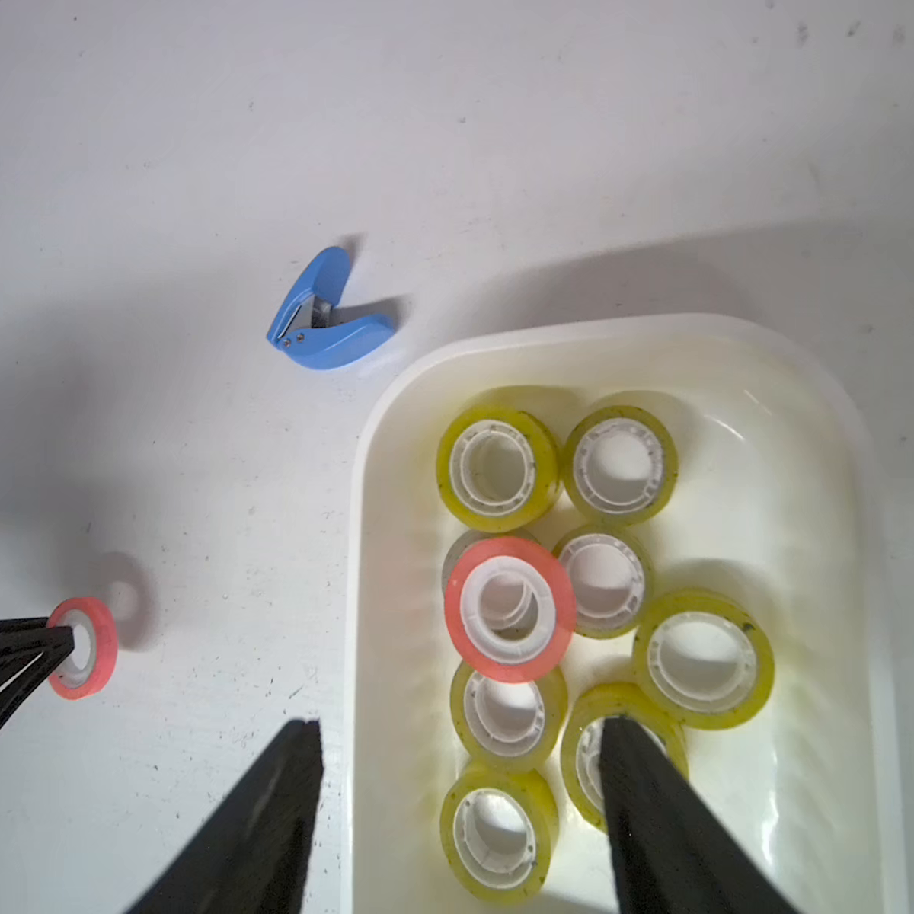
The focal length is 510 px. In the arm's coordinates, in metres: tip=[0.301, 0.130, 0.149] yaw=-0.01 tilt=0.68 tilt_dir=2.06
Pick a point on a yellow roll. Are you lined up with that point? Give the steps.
Yellow roll: pixel (710, 706)
Where the gripper would land if lowered straight down: (561, 628)
Offset right in the picture ≈ 0.051 m
Offset up in the picture ≈ -0.023 m
Picture right, in the arm's axes = (cos(yaw), sin(yaw)) = (cos(-0.01), sin(-0.01)) = (1.000, -0.010)
Picture up, in the arm's axes = (-sin(yaw), cos(yaw)) = (0.010, 1.000)
Move = offset right · picture right + offset up · picture up = 0.051 · (1.000, -0.010) + (-0.023) · (0.010, 1.000) = (0.051, -0.024) m
Target = tip + move = (0.301, 0.130) + (0.051, -0.024) = (0.352, 0.106) m
Length of the move = √(0.051² + (-0.024)²) = 0.056 m
Lined up (within 0.02 m)? 0.056 ≥ 0.02, so no
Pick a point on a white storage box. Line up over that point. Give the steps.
White storage box: pixel (766, 531)
Where the gripper would land if lowered straight down: (561, 628)
Offset right in the picture ≈ 0.076 m
Offset up in the picture ≈ 0.036 m
Picture right, in the arm's axes = (cos(yaw), sin(yaw)) = (cos(-0.01), sin(-0.01)) = (1.000, -0.010)
Picture up, in the arm's axes = (-sin(yaw), cos(yaw)) = (0.010, 1.000)
Move = offset right · picture right + offset up · picture up = 0.076 · (1.000, -0.010) + 0.036 · (0.010, 1.000) = (0.076, 0.035) m
Target = tip + move = (0.301, 0.130) + (0.076, 0.035) = (0.377, 0.165) m
Length of the move = √(0.076² + 0.035²) = 0.084 m
Lined up before moving (within 0.02 m)? 0.084 ≥ 0.02, so no
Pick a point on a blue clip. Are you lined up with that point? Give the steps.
Blue clip: pixel (324, 344)
Where the gripper would land if lowered straight down: (561, 628)
Offset right in the picture ≈ -0.114 m
Offset up in the picture ≈ 0.119 m
Picture right, in the arm's axes = (cos(yaw), sin(yaw)) = (cos(-0.01), sin(-0.01)) = (1.000, -0.010)
Picture up, in the arm's axes = (-sin(yaw), cos(yaw)) = (0.010, 1.000)
Move = offset right · picture right + offset up · picture up = -0.114 · (1.000, -0.010) + 0.119 · (0.010, 1.000) = (-0.113, 0.120) m
Target = tip + move = (0.301, 0.130) + (-0.113, 0.120) = (0.188, 0.250) m
Length of the move = √((-0.113)² + 0.120²) = 0.165 m
Lined up (within 0.02 m)? 0.165 ≥ 0.02, so no
